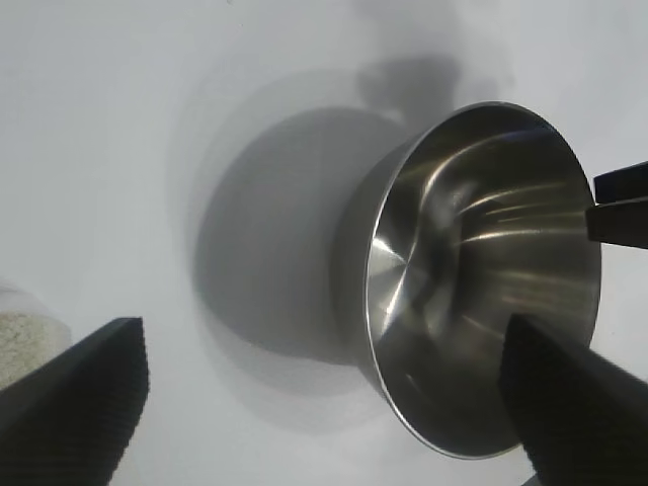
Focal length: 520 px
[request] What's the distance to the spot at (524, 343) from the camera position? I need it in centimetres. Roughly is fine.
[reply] 11
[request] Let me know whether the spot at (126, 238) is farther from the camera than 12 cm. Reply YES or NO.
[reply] YES
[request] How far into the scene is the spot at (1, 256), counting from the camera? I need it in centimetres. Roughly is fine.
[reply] 26
